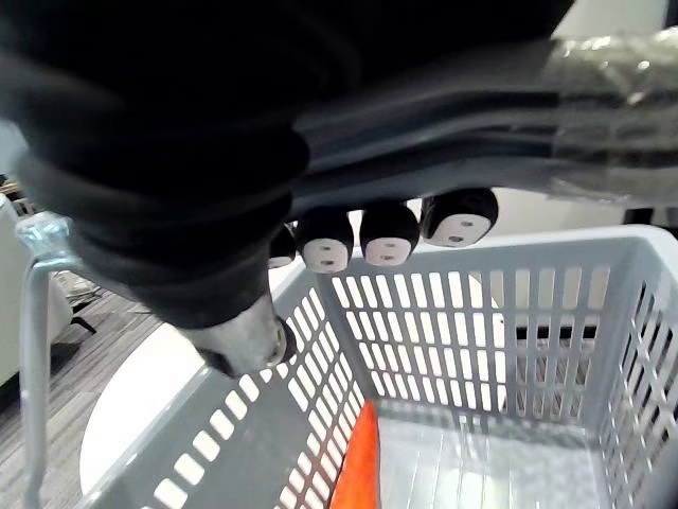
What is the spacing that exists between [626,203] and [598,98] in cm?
2.9

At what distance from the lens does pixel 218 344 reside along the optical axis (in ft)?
0.264

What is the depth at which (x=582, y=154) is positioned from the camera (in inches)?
2.96

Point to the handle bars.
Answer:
(36,361)

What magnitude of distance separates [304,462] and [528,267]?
0.238 metres

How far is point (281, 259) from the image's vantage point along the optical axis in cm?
11.1

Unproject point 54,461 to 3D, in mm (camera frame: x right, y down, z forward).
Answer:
(-855, 605, 967)

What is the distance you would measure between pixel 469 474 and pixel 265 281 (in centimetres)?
31.2

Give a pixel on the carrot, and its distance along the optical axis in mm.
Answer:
(356,475), 294 mm

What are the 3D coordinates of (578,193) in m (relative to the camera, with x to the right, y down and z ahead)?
(0.064, -0.019, 0.082)

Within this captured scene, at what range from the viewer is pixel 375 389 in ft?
1.103

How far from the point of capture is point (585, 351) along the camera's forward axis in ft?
0.840

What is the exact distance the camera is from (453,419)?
0.308 m

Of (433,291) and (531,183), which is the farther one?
(433,291)

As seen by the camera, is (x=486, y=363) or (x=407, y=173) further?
(x=486, y=363)

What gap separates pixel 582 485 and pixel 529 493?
0.043 m

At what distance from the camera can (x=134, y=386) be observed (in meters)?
0.648

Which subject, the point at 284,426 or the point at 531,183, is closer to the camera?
the point at 531,183

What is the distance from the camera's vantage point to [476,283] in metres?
0.244
